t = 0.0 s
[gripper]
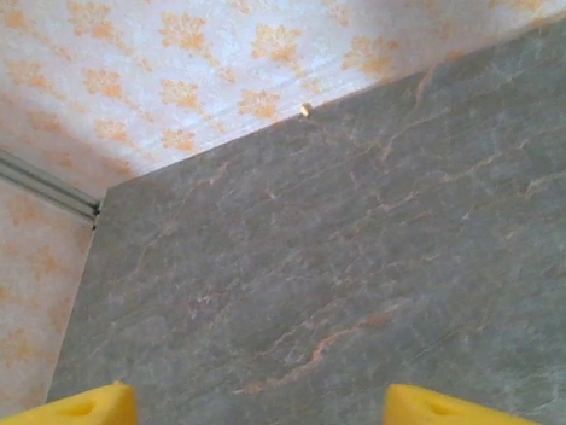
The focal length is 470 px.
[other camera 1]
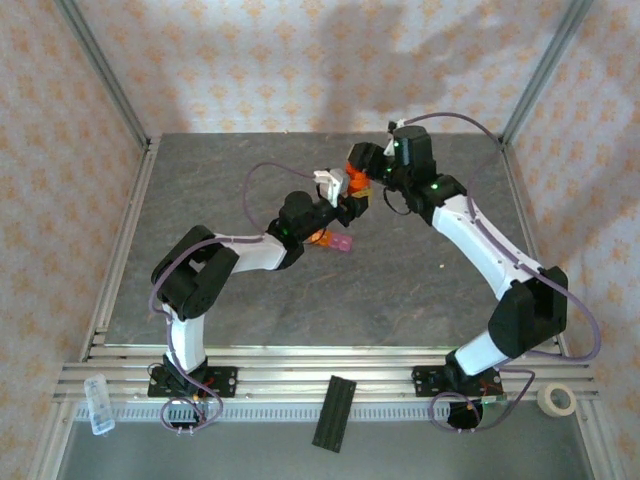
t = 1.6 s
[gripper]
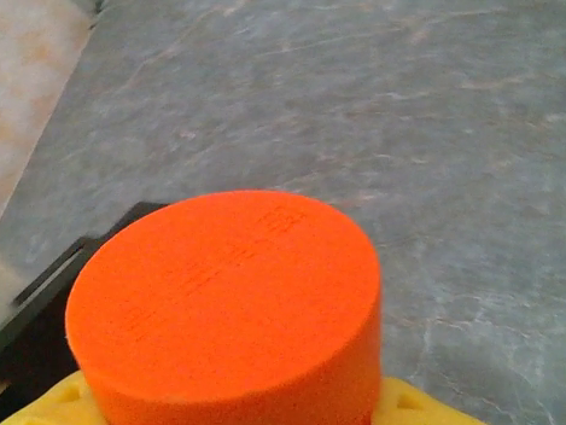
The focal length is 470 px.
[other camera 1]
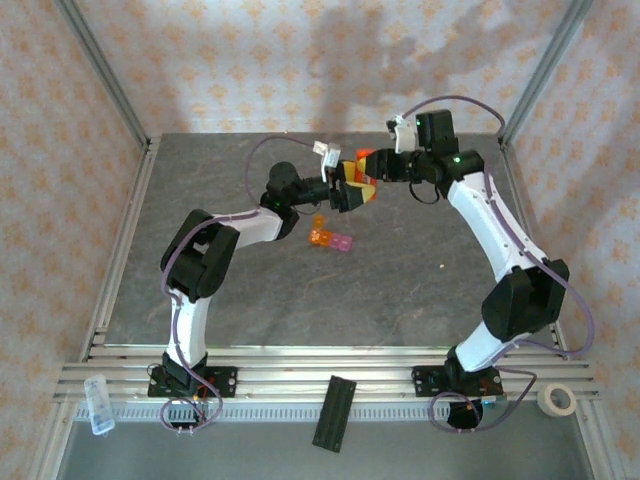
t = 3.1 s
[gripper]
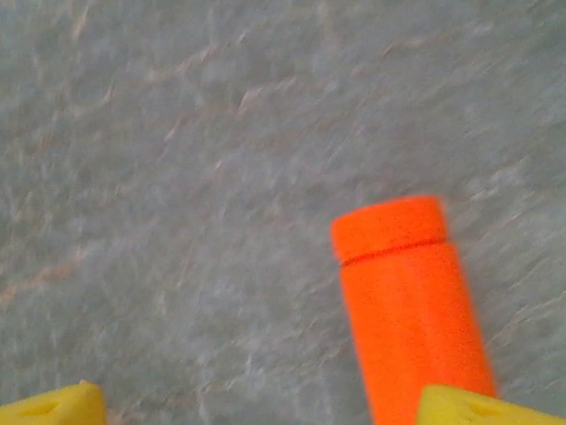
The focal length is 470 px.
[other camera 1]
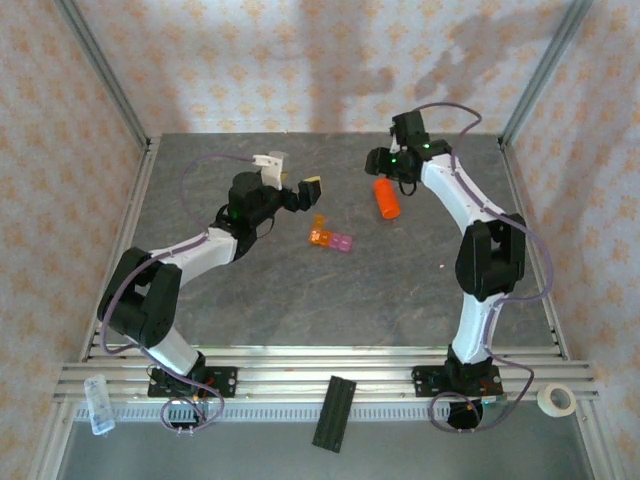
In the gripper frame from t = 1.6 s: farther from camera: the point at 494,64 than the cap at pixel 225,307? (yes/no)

Yes

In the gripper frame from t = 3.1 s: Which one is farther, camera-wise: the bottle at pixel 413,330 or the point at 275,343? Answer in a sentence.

I'd go with the point at 275,343.

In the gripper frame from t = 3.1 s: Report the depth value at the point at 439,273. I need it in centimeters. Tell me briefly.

19.1 centimeters or so.

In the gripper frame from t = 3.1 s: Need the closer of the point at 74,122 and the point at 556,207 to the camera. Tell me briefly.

The point at 556,207, it seems.

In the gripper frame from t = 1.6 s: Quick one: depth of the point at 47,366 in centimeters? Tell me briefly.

13.2 centimeters or so.

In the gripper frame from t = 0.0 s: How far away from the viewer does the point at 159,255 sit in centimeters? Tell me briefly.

Around 61.8 centimeters.

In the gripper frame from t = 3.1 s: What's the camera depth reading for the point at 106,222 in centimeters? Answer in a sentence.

The camera is 28.8 centimeters from the point at 106,222.

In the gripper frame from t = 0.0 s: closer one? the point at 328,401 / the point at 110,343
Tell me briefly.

Should be the point at 328,401.

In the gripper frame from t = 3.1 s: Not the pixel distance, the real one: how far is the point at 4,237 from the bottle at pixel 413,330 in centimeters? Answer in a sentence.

It's about 26.9 centimeters.

